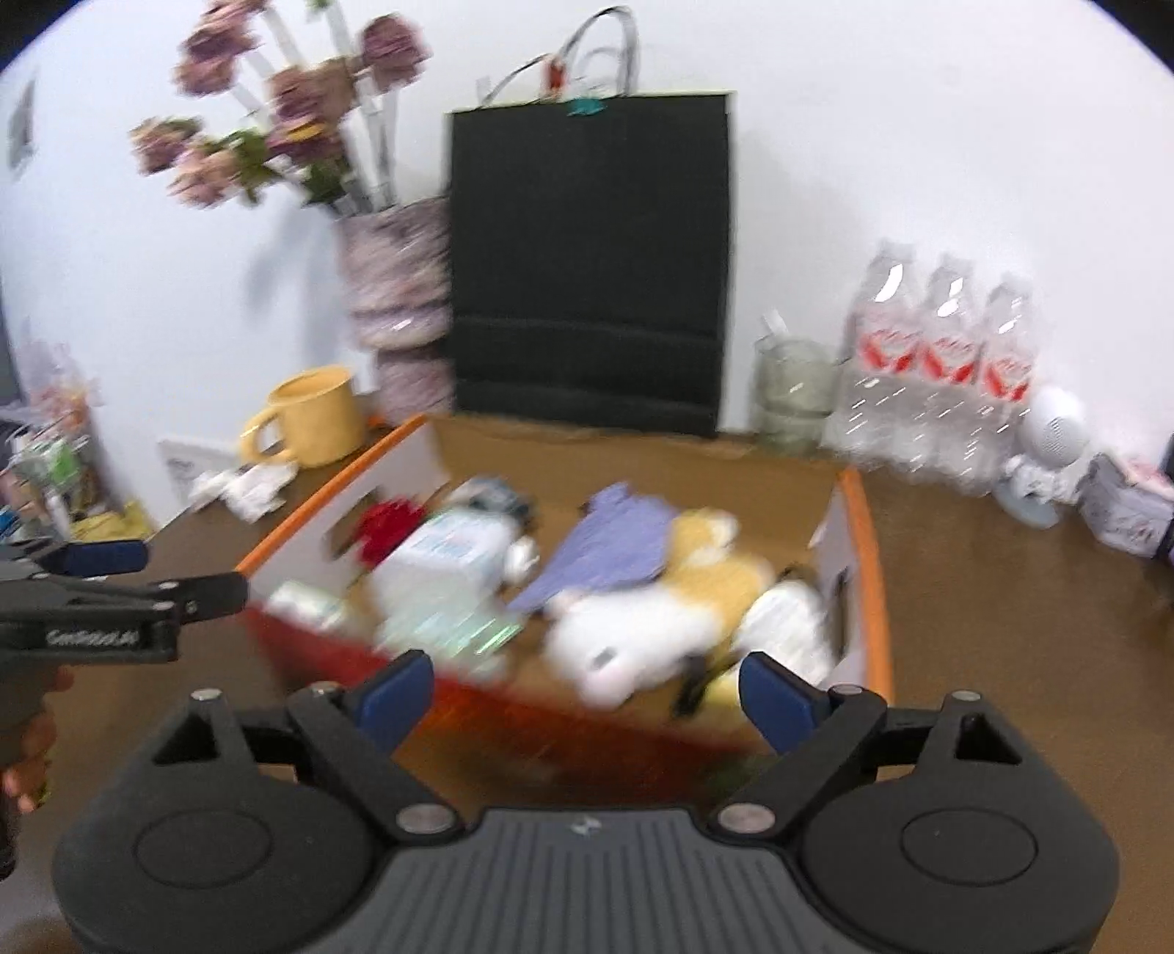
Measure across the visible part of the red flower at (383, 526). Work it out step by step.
Real span ≈ 5.1 cm
Edges: (357, 551), (412, 499)
Apparent span = √((412 − 357)² + (551 − 499)²) = 76 px
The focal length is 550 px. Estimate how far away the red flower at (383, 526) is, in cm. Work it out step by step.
Depth = focal length × real span / apparent span = 550 × 5.1 / 76 = 36.9 cm
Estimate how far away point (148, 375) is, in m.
0.91
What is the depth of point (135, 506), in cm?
127.5
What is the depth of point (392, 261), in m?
0.47
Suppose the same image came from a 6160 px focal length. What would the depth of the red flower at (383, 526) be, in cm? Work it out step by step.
Depth = focal length × real span / apparent span = 6160 × 5.1 / 76 = 413.4 cm
